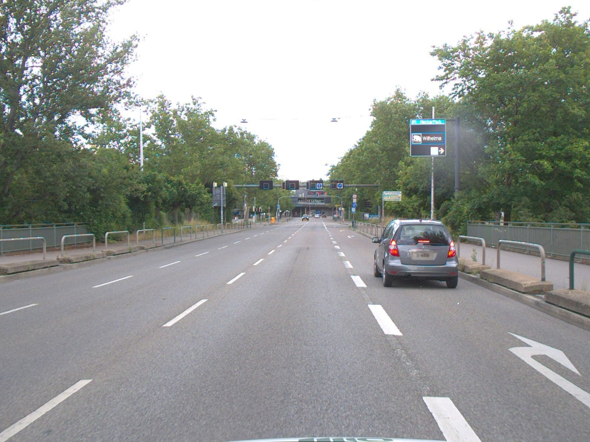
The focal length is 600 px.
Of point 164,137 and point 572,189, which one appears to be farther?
point 164,137

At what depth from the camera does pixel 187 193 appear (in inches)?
1954

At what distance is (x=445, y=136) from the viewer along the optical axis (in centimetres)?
3928

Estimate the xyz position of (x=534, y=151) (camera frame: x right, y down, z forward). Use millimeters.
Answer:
(12984, -3590, 31840)

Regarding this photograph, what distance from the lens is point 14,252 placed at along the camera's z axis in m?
26.3

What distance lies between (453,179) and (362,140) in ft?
116

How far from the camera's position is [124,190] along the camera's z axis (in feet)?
111

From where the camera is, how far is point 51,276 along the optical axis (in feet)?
58.4

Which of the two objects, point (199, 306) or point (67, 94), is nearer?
point (199, 306)

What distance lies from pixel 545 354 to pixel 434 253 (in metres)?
6.11

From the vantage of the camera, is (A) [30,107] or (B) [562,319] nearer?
(B) [562,319]

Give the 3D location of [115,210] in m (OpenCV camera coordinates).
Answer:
(-11.17, -0.60, 37.52)

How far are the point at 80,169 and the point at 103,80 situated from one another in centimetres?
476

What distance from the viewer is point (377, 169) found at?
73.6m

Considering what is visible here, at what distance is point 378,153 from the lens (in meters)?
71.5

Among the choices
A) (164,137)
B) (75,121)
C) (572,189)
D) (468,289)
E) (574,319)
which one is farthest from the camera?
(164,137)

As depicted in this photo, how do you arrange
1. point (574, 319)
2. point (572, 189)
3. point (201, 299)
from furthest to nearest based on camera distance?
point (572, 189)
point (201, 299)
point (574, 319)

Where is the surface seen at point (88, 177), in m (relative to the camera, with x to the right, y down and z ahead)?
(-10.89, -2.18, 31.78)

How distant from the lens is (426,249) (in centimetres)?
1316

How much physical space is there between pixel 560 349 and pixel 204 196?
55536 mm

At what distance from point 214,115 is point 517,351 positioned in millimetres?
64481

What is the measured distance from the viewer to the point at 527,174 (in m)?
30.3

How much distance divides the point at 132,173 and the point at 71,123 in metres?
4.88
